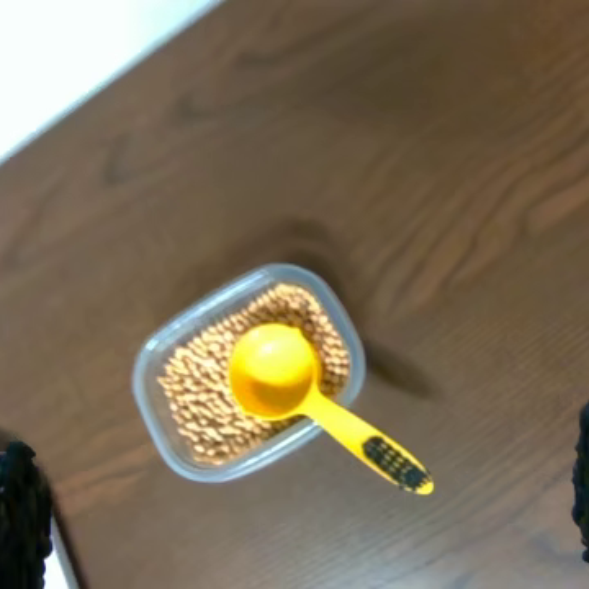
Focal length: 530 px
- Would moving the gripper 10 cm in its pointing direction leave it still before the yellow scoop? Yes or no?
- yes
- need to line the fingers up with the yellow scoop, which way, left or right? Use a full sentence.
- The lateral correction needed for the yellow scoop is to the left.
